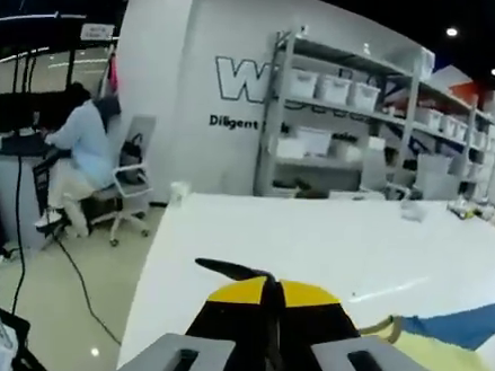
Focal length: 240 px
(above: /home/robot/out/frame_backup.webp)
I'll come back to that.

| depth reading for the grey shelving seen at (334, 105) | 196 cm |
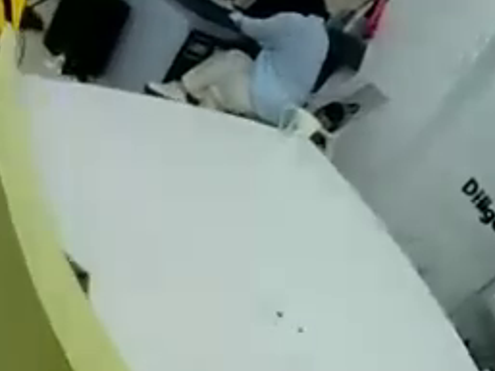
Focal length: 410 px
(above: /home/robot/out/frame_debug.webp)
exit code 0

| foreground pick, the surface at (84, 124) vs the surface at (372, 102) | the surface at (84, 124) |
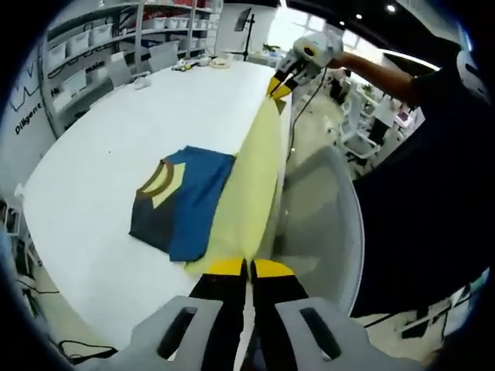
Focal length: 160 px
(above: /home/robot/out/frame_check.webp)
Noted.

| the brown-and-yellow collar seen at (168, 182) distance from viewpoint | 39 cm |
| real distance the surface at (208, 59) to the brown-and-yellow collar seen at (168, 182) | 144 cm |
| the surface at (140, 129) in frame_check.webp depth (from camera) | 50 cm |
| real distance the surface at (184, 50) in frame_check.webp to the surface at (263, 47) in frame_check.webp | 186 cm |
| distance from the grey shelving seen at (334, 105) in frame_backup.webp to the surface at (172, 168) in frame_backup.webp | 178 cm |
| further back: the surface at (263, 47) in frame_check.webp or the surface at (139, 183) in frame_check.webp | the surface at (263, 47) in frame_check.webp |
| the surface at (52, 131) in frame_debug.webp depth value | 48 cm |
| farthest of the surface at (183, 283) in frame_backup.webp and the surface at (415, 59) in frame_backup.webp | the surface at (415, 59) in frame_backup.webp |
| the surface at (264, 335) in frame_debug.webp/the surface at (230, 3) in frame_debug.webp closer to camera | the surface at (264, 335) in frame_debug.webp |
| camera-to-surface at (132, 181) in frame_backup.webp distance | 176 cm |
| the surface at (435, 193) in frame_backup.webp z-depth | 130 cm |
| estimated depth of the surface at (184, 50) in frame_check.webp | 243 cm |
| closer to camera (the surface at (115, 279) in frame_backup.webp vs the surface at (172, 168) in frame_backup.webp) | the surface at (115, 279) in frame_backup.webp |
